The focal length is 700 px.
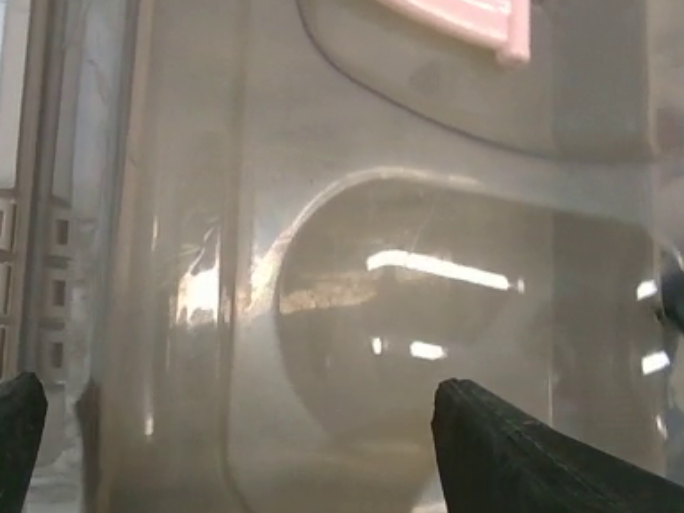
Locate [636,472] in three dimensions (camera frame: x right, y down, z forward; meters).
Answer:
(0.039, 0.029, 0.094)

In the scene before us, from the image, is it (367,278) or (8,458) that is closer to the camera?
(8,458)

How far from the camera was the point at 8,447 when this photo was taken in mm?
122

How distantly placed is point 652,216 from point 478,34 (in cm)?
7.3

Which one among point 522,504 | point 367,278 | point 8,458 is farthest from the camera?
point 367,278

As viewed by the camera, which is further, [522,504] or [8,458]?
[8,458]

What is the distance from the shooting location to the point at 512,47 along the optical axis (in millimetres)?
188

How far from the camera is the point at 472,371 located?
183mm

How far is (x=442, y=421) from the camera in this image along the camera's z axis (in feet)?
0.460

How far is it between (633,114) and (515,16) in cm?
4.7

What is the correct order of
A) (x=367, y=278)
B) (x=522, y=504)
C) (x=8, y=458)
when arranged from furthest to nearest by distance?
(x=367, y=278) → (x=8, y=458) → (x=522, y=504)

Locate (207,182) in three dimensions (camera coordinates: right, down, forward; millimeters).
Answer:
(-29, -16, 149)

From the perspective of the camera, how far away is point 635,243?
0.665 ft

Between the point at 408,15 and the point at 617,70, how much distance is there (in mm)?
69

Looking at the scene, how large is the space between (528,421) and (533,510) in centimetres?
2.3

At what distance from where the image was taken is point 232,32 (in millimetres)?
157

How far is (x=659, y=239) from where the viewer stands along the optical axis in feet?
0.671

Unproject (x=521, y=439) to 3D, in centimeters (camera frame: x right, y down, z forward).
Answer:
(2.7, 2.8, 10.6)

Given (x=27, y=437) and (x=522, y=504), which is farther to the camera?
(x=27, y=437)

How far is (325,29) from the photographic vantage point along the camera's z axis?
0.553 feet

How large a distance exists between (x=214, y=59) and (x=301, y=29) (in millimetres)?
24

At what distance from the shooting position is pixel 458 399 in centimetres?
13.1
